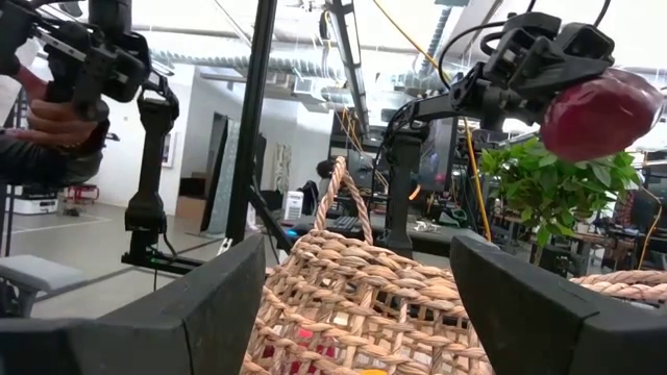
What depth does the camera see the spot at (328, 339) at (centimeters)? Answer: The spot at (328, 339) is at a depth of 21.6 cm.
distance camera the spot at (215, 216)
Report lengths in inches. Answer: The z-distance from the camera to the spot at (215, 216) is 193.4 in.
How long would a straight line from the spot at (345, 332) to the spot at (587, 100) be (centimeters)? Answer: The spot at (345, 332) and the spot at (587, 100) sit about 31.7 cm from each other.
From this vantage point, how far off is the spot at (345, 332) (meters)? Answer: The distance from the camera to the spot at (345, 332) is 0.208 m.
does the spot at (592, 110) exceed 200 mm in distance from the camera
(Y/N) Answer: Y
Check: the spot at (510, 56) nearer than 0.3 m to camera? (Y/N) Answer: N
